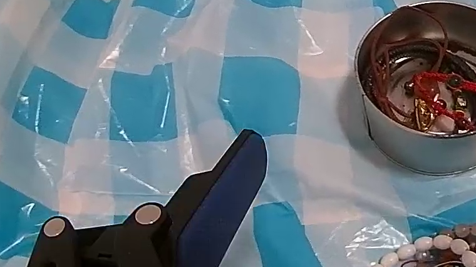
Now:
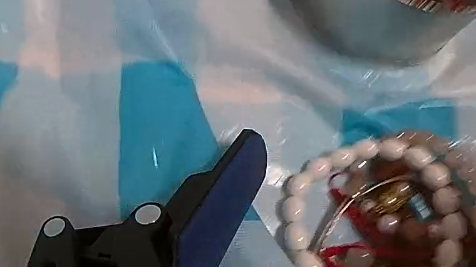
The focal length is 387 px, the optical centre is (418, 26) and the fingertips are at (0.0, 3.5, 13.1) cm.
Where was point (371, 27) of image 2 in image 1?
[428, 152]
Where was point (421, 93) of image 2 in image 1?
out of view
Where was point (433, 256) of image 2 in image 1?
out of view
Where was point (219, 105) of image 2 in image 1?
[318, 226]
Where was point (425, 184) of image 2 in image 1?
[465, 265]
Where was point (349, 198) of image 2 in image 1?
out of view
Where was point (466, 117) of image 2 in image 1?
out of view
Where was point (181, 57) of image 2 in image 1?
[286, 198]
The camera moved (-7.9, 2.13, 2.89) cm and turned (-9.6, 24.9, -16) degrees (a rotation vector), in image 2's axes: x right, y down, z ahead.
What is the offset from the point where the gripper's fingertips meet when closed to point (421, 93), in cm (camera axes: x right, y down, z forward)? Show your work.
Same point in image 1: out of view, so can't triangulate
Estimated depth ≈ 17.6 cm
Right of the camera = (x - centre x) × depth / focal length = (421 - 418) × 17.6 / 387 = 0.1 cm
Down from the camera = (y - centre y) × depth / focal length = (93 - 26) × 17.6 / 387 = 3.0 cm
From the fingertips = (right, down, depth) - fingertips = (0.1, 3.0, 17.6) - (0.0, 3.5, 13.1) = (0.1, -0.5, 4.5) cm
If I closed now, would that point be between the fingertips? no
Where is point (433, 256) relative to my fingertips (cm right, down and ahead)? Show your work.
Same point in image 1: out of view, so can't triangulate
Estimated depth ≈ 11.8 cm
Right of the camera ≈ 0.5 cm
Down from the camera ≈ 8.1 cm
From the fingertips = (right, down, depth) - fingertips = (0.5, 8.1, 11.8) - (0.0, 3.5, 13.1) = (0.5, 4.6, -1.3) cm
If I closed now, would that point be between the fingertips? no
